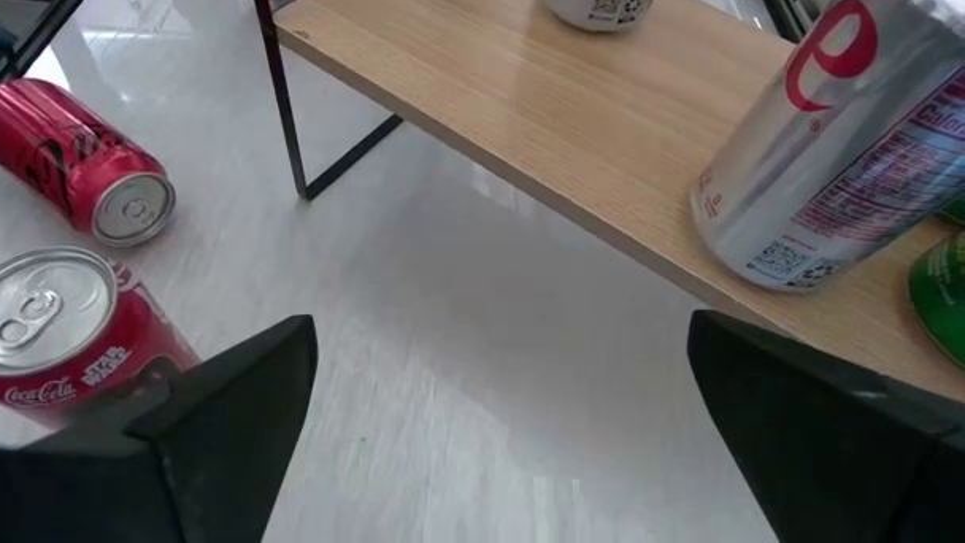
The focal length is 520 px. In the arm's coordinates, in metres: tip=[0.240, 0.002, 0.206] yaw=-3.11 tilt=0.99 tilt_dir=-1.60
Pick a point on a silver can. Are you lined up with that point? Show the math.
Silver can: pixel (835, 167)
Going straight down, the gripper lands at: (439, 519)
Gap right in the image ≈ 0.103 m
Gap up in the image ≈ 0.063 m
Image right, in the arm's axes = (cos(yaw), sin(yaw)) = (cos(-3.11), sin(-3.11)) = (-1.000, -0.032)
Image up, in the arm's axes = (-sin(yaw), cos(yaw)) = (0.032, -1.000)
Move = gap right × image right + gap up × image up = 0.103 × (-1.000, -0.032) + 0.063 × (0.032, -1.000) = (-0.101, -0.066) m
Target = tip + move = (0.240, 0.002) + (-0.101, -0.066) = (0.139, -0.064) m
Distance to move = √((-0.101)² + (-0.066)²) = 0.121 m
Lined up (within 0.02 m)? 0.121 ≥ 0.02, so no
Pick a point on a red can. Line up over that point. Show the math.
Red can: pixel (38, 132)
Going straight down, the gripper lands at: (439, 519)
Gap right in the image ≈ -0.252 m
Gap up in the image ≈ 0.192 m
Image right, in the arm's axes = (cos(yaw), sin(yaw)) = (cos(-3.11), sin(-3.11)) = (-1.000, -0.032)
Image up, in the arm's axes = (-sin(yaw), cos(yaw)) = (0.032, -1.000)
Move = gap right × image right + gap up × image up = -0.252 × (-1.000, -0.032) + 0.192 × (0.032, -1.000) = (0.258, -0.184) m
Target = tip + move = (0.240, 0.002) + (0.258, -0.184) = (0.498, -0.182) m
Distance to move = √(0.258² + (-0.184)²) = 0.317 m
Lined up already (within 0.02 m)? 0.317 ≥ 0.02, so no
